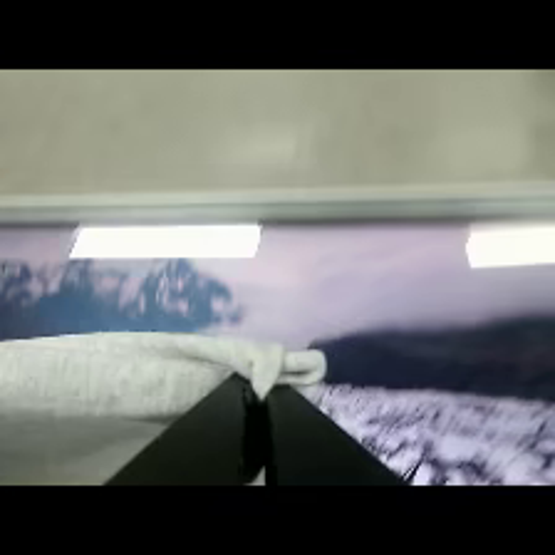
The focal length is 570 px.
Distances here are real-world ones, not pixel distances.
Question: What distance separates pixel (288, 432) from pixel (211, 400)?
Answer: About 2.6 cm.

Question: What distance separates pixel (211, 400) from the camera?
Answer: About 13.9 cm.

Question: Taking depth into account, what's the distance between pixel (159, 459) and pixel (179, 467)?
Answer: About 0.5 cm.

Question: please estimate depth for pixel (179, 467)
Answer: About 10.3 cm.

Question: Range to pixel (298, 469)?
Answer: About 10.5 cm.

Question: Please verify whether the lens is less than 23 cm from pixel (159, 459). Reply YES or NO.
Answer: YES.

